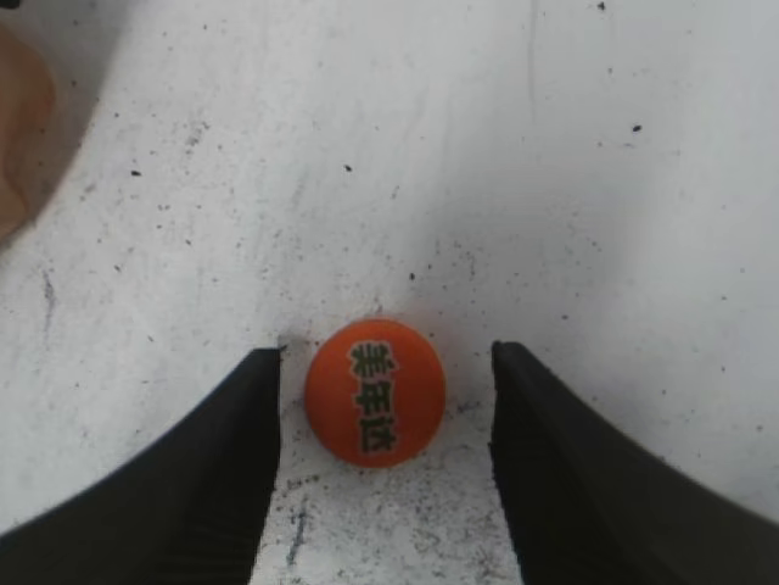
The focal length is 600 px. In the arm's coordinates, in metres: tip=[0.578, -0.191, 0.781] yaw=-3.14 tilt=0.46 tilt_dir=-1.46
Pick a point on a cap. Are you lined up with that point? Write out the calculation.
Cap: at (374, 391)
Spot straight below the gripper: (386, 394)
Gap right in the image ≈ -0.002 m
Gap up in the image ≈ 0.001 m
Image right, in the arm's axes = (cos(yaw), sin(yaw)) = (cos(-3.14), sin(-3.14)) = (-1.000, -0.002)
Image up, in the arm's axes = (-sin(yaw), cos(yaw)) = (0.002, -1.000)
Move = gap right × image right + gap up × image up = -0.002 × (-1.000, -0.002) + 0.001 × (0.002, -1.000) = (0.002, -0.001) m
Target = tip + move = (0.578, -0.191) + (0.002, -0.001) = (0.580, -0.192) m
Distance to move = √(0.002² + (-0.001)²) = 0.002 m
Lined up (within 0.02 m)? 0.002 < 0.02, so yes
